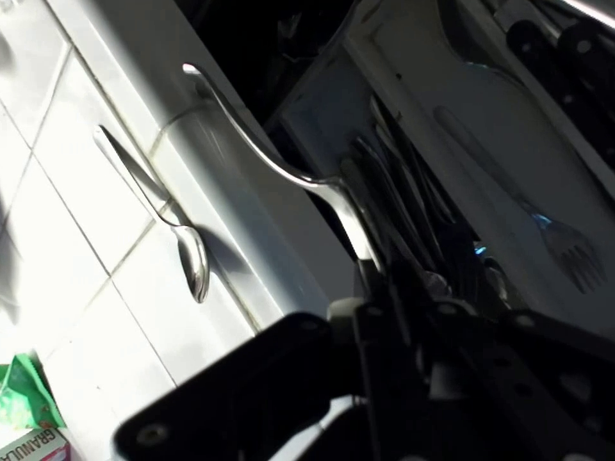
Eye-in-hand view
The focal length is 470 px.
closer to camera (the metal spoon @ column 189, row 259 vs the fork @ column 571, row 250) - The metal spoon.
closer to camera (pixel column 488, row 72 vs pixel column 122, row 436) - Pixel column 122, row 436.
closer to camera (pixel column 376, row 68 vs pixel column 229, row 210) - Pixel column 229, row 210.
